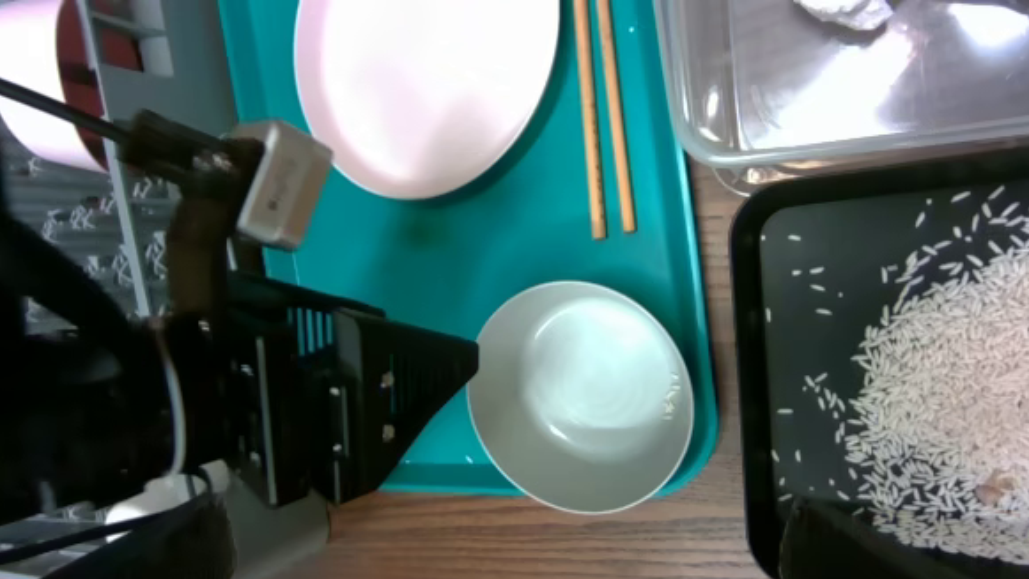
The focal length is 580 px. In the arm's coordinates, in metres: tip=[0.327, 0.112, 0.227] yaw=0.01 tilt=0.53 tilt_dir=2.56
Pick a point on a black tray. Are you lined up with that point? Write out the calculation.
Black tray: at (851, 211)
Going straight down, the gripper lands at: (696, 330)
Offset right in the picture ≈ 0.065 m
Offset up in the picture ≈ 0.058 m
Picture right, in the arm's axes = (cos(yaw), sin(yaw)) = (cos(0.01), sin(0.01)) = (1.000, 0.010)
Picture up, in the arm's axes = (-sin(yaw), cos(yaw)) = (-0.010, 1.000)
Move = offset right × picture right + offset up × picture up = 0.065 × (1.000, 0.010) + 0.058 × (-0.010, 1.000) = (0.064, 0.059) m
Goal = tip + move = (0.327, 0.112) + (0.064, 0.059) = (0.391, 0.171) m
Length of the move = √(0.064² + 0.059²) = 0.087 m
Lined up (within 0.02 m)? 0.087 ≥ 0.02, so no
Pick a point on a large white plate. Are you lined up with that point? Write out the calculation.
Large white plate: at (422, 71)
Going straight down, the gripper lands at: (696, 330)
Offset right in the picture ≈ -0.171 m
Offset up in the picture ≈ 0.147 m
Picture right, in the arm's axes = (cos(yaw), sin(yaw)) = (cos(0.01), sin(0.01)) = (1.000, 0.010)
Picture up, in the arm's axes = (-sin(yaw), cos(yaw)) = (-0.010, 1.000)
Move = offset right × picture right + offset up × picture up = -0.171 × (1.000, 0.010) + 0.147 × (-0.010, 1.000) = (-0.172, 0.145) m
Goal = tip + move = (0.327, 0.112) + (-0.172, 0.145) = (0.155, 0.257) m
Length of the move = √((-0.172)² + 0.145²) = 0.225 m
Lined up (within 0.02 m)? 0.225 ≥ 0.02, so no
